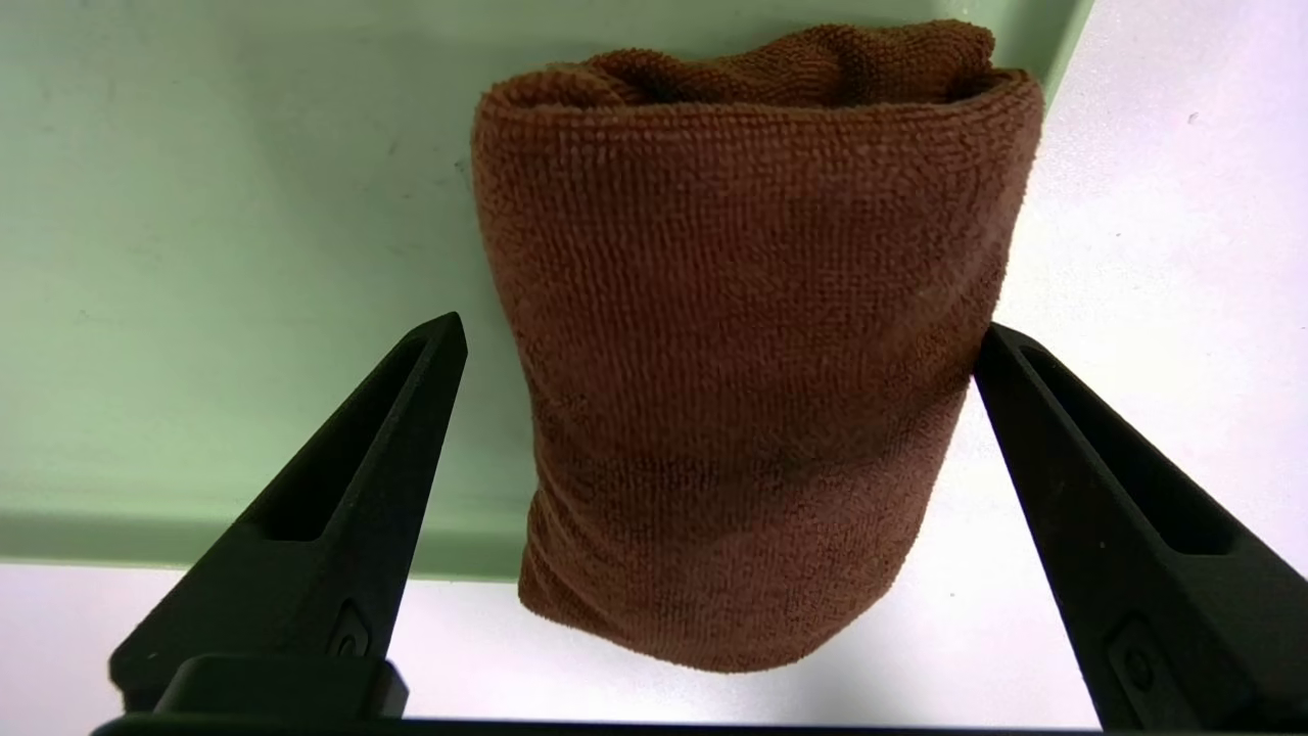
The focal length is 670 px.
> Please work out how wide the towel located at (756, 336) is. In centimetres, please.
The width across the towel located at (756, 336) works out to 7.4 centimetres.
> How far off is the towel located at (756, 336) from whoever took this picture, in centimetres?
Seen from the camera, the towel located at (756, 336) lies at a depth of 9.1 centimetres.
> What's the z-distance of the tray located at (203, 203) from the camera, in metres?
In camera coordinates, the tray located at (203, 203) has a depth of 0.138 metres.
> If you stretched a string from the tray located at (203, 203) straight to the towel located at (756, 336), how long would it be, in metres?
distance from the tray located at (203, 203) to the towel located at (756, 336) is roughly 0.122 metres
